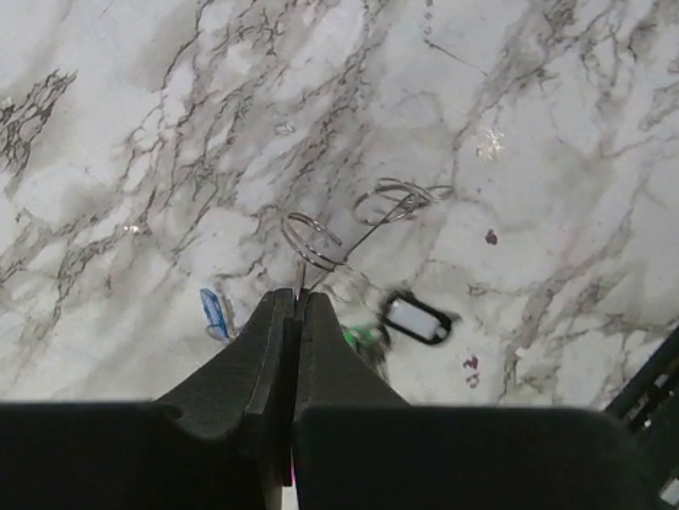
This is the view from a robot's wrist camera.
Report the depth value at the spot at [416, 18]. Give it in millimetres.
The spot at [416, 18] is at a depth of 325 mm.
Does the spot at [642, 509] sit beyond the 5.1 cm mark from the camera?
Nope
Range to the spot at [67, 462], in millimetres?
The camera sees the spot at [67, 462] at a depth of 31 mm.
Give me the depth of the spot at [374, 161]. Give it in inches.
Seen from the camera, the spot at [374, 161] lies at a depth of 13.0 in.
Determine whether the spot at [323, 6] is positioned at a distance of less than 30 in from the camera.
Yep
